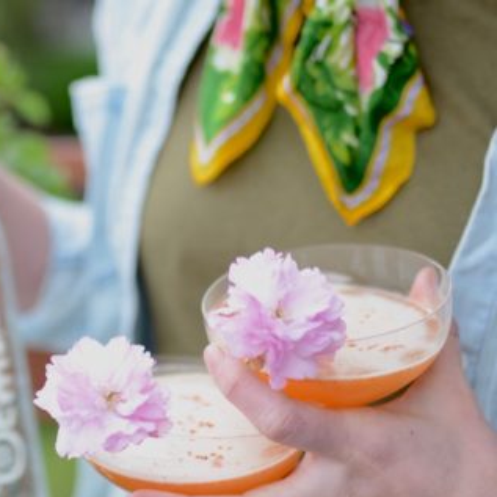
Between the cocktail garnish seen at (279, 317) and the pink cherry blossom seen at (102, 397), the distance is 71 millimetres.
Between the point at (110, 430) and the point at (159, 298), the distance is 313 millimetres.
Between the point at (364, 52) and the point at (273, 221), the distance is 91 millimetres.
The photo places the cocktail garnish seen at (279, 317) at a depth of 686 millimetres.
